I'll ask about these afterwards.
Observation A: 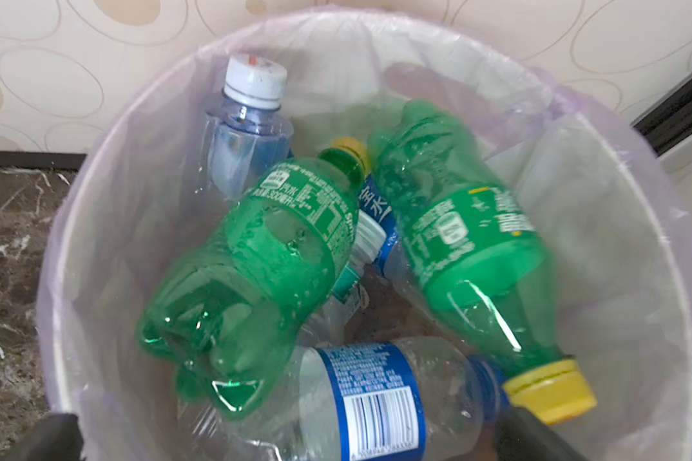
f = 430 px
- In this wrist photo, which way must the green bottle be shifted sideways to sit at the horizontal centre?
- left
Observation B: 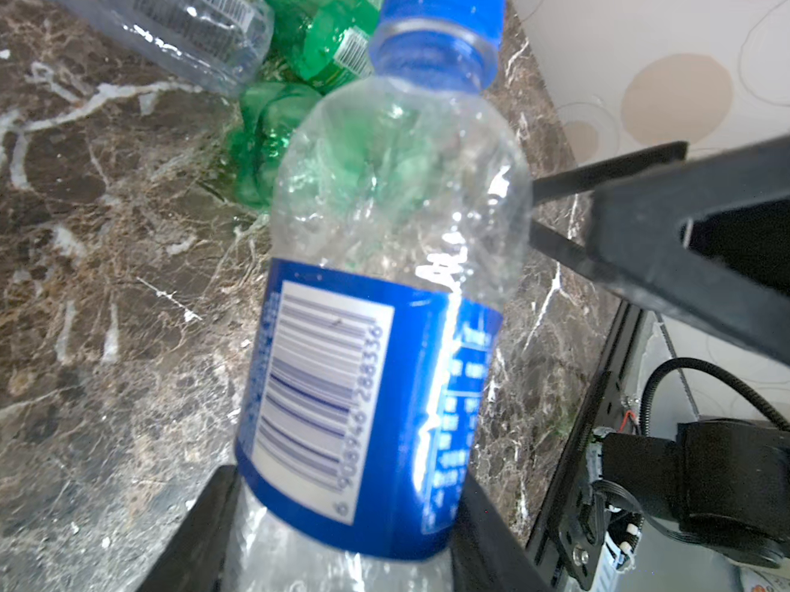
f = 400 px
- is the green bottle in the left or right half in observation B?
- left
